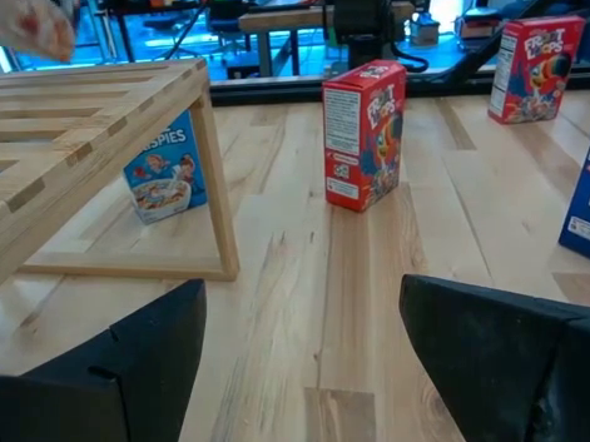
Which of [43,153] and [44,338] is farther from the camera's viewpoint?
[44,338]

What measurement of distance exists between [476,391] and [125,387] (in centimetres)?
6.2

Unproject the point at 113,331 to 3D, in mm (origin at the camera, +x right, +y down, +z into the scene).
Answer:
(-33, 20, 72)

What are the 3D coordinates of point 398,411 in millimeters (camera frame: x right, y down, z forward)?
(59, 108, 234)

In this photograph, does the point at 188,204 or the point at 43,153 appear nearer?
the point at 43,153

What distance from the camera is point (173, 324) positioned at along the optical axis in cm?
8.0

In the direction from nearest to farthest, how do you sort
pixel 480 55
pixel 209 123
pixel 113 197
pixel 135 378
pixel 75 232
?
1. pixel 135 378
2. pixel 209 123
3. pixel 75 232
4. pixel 113 197
5. pixel 480 55

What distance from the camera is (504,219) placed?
38.8cm

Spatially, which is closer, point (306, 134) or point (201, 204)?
point (201, 204)

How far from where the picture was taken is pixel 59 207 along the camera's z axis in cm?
12.6

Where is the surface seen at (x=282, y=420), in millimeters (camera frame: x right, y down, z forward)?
(-8, 115, 231)

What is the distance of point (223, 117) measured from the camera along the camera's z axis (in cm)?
70.4

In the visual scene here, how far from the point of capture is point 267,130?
62.8 centimetres

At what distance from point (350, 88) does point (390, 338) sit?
0.21 m

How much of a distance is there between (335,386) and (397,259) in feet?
0.45

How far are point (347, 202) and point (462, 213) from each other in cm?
10.9

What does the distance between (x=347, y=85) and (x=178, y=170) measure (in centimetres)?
18.4

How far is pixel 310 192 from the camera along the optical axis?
1.493 feet

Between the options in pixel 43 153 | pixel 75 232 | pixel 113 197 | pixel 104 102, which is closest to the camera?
pixel 43 153

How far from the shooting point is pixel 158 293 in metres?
0.33

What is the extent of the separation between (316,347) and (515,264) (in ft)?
0.59

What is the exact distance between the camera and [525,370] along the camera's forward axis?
6.4 cm

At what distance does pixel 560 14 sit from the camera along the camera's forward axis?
2.022ft
